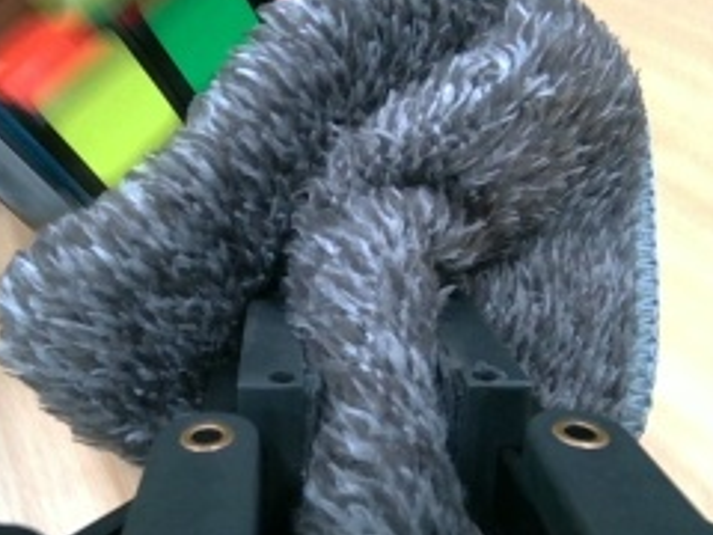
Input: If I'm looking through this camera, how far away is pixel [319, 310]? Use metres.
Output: 0.082
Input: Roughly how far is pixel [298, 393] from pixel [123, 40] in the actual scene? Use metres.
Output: 0.087
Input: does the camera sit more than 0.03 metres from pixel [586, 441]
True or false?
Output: true
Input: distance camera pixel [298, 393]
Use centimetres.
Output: 7.2
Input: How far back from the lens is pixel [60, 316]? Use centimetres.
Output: 8.0
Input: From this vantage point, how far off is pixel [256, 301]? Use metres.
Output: 0.091
